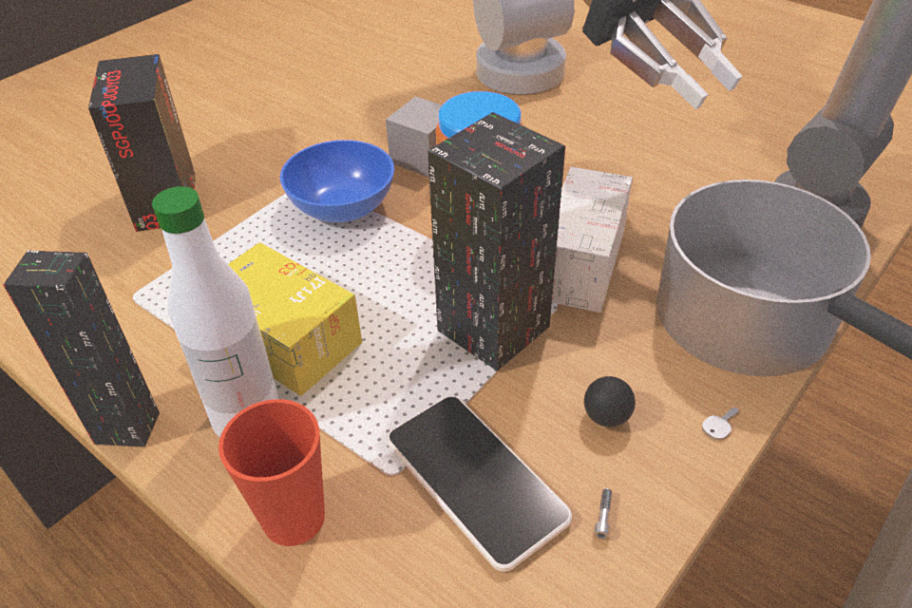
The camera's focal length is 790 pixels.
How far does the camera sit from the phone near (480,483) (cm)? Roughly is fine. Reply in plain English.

Relative to the camera, the phone near (480,483) sits at a depth of 63 centimeters.

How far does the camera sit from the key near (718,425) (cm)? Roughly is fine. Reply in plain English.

Relative to the camera, the key near (718,425) sits at a depth of 67 centimeters.

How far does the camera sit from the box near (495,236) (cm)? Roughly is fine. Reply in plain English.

Relative to the camera, the box near (495,236) sits at a depth of 61 centimeters.

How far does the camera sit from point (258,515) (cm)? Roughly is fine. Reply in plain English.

Relative to the camera, point (258,515) sits at a depth of 57 centimeters.

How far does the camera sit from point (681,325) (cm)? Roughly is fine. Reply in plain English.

Relative to the camera, point (681,325) sits at a depth of 73 centimeters.

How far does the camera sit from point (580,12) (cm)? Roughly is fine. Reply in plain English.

Relative to the camera, point (580,12) sits at a depth of 125 centimeters.

